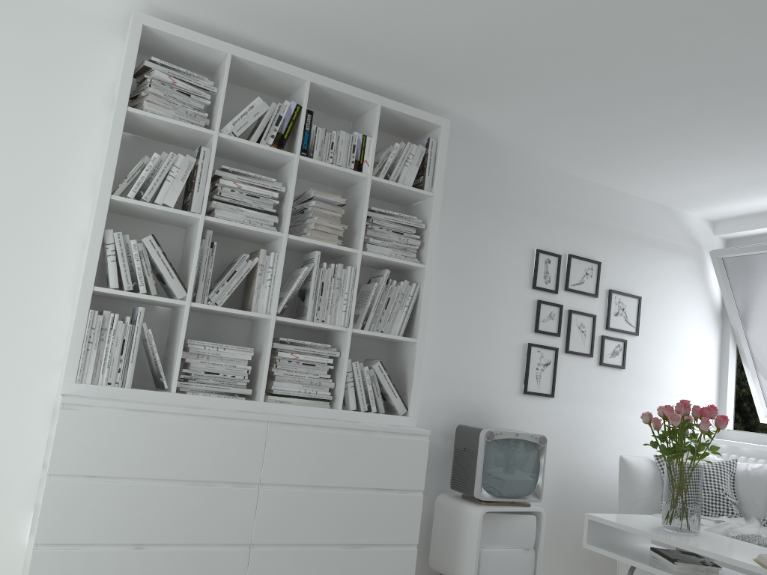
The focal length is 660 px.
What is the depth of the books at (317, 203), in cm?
328.1
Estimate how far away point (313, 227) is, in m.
3.24
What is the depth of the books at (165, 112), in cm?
293.5
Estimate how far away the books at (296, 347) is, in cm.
314.3
